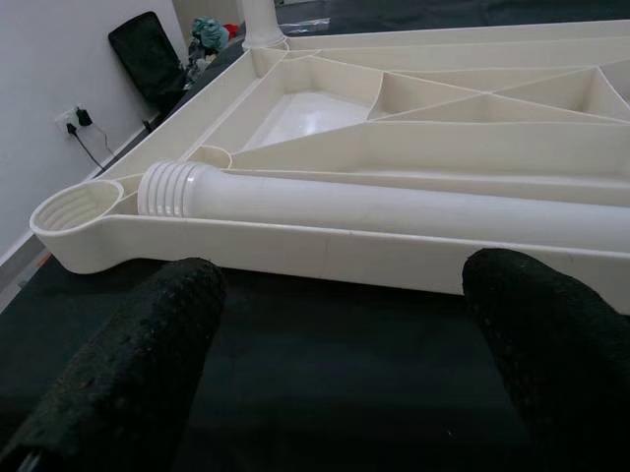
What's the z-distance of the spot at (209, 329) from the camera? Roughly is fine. About 9 cm.
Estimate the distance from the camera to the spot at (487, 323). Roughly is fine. About 9 cm.
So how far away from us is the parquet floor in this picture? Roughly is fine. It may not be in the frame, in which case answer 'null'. null
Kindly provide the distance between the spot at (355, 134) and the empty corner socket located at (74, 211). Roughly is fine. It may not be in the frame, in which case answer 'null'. About 17 cm.
